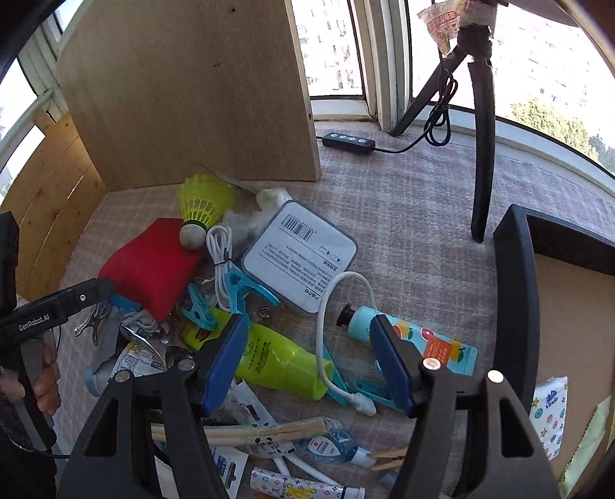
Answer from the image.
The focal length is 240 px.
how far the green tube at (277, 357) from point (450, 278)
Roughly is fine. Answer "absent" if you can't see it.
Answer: 6 inches
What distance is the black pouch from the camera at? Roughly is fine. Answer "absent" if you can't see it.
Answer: absent
